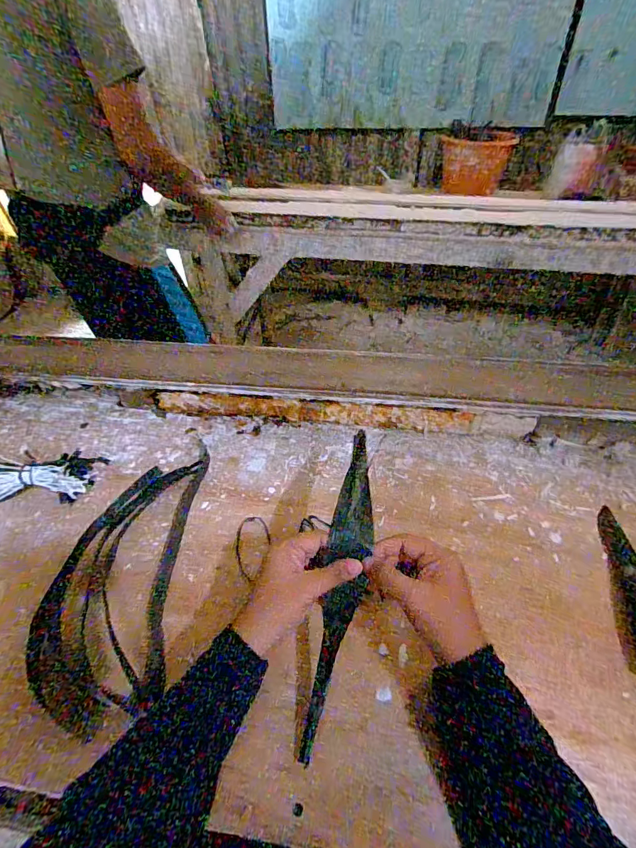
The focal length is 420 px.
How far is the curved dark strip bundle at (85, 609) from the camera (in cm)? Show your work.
Edges: (200, 441), (85, 740)
Real size ~ 35.8 cm
Apparent size = sqrt((200 - 85)**2 + (740 - 441)**2) = 320 px
Depth = focal length * real size / apparent size = 420 * 35.8 / 320 = 47.0 cm
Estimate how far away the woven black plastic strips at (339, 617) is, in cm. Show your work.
Edges: (360, 429), (309, 762)
Real size ~ 31.0 cm
Apparent size = sqrt((360 - 309)**2 + (762 - 429)**2) = 337 px
Depth = focal length * real size / apparent size = 420 * 31.0 / 337 = 38.6 cm
